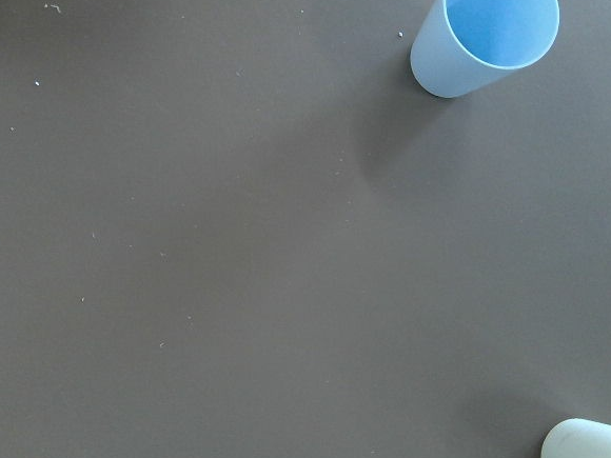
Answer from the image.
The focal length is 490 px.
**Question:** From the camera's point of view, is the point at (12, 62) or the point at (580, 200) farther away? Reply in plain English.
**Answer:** The point at (580, 200) is further.

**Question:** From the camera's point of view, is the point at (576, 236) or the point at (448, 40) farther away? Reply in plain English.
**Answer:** The point at (576, 236) is further.

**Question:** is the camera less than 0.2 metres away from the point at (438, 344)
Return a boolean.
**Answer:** False

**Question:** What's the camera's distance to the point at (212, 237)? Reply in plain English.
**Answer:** Approximately 0.342 metres.

